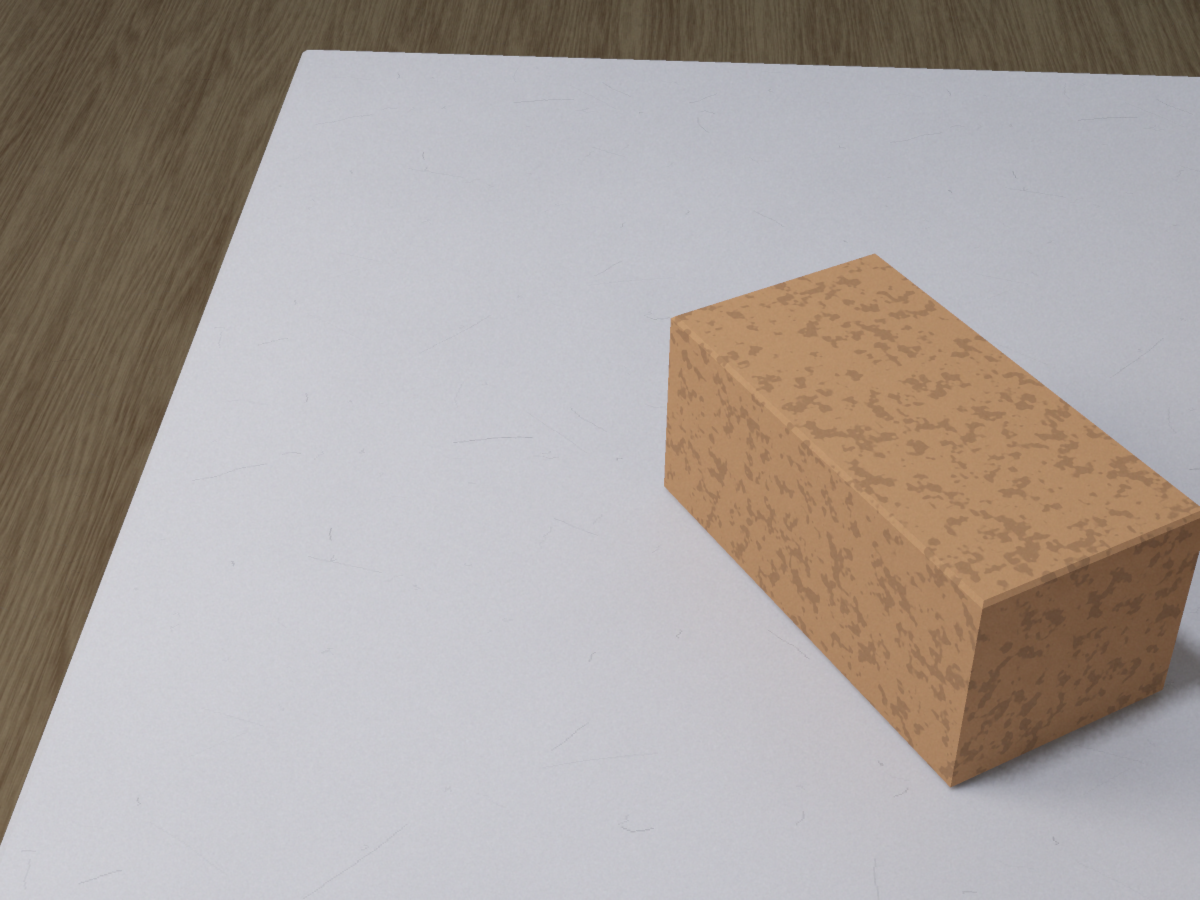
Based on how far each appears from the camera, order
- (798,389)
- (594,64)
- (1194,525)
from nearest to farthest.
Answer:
(1194,525) → (798,389) → (594,64)

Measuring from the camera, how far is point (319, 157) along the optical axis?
504mm

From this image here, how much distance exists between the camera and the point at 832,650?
1.154 ft

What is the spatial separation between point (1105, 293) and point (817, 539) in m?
0.15

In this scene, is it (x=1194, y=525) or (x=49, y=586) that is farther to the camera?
(x=49, y=586)

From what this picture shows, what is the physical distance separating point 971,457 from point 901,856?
0.229 ft

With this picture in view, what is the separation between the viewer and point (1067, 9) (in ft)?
8.23

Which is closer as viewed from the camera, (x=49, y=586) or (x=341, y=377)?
(x=341, y=377)

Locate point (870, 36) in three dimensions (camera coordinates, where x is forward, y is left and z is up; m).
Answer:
(2.439, -0.345, 0.527)

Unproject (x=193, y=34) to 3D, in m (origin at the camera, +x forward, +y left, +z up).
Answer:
(2.423, 0.515, 0.526)

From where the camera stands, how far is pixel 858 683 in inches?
13.65

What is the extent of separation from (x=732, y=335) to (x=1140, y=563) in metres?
0.09

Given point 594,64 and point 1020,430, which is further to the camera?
point 594,64

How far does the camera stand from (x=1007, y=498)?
0.33 m

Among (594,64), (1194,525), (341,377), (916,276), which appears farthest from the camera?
(594,64)

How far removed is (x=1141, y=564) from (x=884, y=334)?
0.07m

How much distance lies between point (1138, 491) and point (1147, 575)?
0.047 feet

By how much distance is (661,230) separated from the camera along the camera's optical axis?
1.563ft

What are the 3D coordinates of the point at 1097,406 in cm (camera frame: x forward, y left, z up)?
(41.9, -10.9, 1.0)

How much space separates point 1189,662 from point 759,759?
3.37 inches

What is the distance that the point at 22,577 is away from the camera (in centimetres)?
160.2

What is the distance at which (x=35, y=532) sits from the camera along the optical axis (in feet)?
5.41

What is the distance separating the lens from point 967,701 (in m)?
0.32
